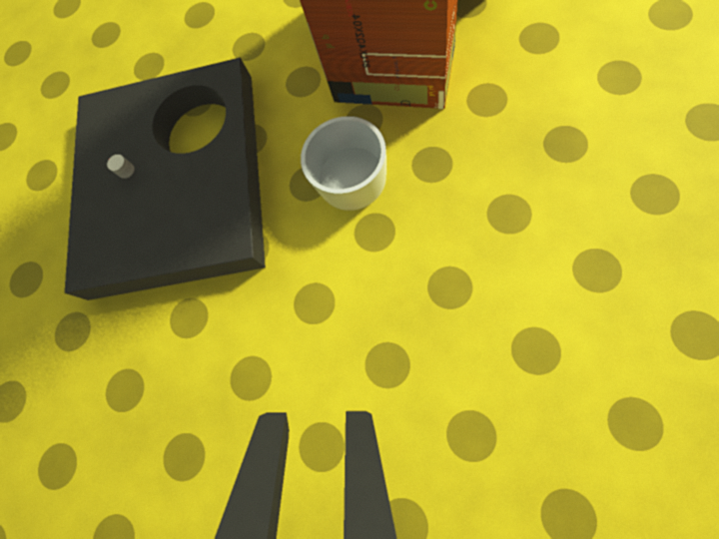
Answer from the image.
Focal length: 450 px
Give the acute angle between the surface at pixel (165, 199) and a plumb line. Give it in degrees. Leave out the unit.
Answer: 90
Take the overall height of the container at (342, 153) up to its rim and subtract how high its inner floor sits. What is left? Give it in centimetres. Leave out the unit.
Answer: 2.5
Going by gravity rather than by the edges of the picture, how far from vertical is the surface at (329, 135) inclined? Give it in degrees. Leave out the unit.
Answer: 5
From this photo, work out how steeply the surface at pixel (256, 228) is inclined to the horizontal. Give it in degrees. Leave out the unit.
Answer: 89
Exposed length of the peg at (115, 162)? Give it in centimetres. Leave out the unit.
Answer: 1.0
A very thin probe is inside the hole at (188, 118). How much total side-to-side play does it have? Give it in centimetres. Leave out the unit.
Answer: 5.0
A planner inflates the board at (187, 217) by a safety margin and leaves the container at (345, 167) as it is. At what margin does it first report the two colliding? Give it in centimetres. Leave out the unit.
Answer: 3.6
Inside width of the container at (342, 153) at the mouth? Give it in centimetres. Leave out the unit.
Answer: 4.3
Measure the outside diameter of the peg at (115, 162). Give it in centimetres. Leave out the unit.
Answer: 1.1
